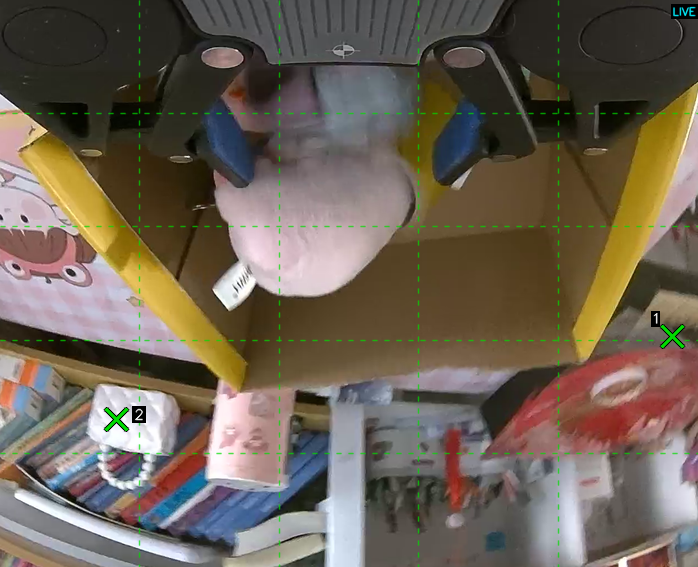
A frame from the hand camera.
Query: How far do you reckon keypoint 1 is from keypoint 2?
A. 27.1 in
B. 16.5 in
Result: A
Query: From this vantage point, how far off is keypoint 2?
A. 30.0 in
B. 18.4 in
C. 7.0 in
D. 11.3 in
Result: B
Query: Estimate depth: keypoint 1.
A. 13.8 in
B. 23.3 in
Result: A
